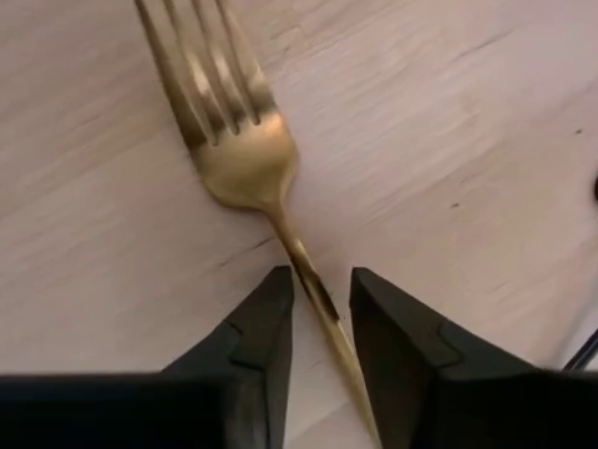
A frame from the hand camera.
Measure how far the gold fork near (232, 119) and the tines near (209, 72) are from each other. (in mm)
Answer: 11 millimeters.
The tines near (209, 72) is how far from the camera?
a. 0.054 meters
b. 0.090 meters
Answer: b.
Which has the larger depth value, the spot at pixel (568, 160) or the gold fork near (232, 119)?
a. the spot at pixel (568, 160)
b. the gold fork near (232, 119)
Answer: a.
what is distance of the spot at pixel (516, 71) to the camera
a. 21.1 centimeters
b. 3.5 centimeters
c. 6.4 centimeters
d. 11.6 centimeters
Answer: d.
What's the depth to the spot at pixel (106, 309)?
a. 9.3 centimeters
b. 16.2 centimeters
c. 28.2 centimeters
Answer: a.
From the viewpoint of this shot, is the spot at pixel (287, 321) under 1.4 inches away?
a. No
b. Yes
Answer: a.
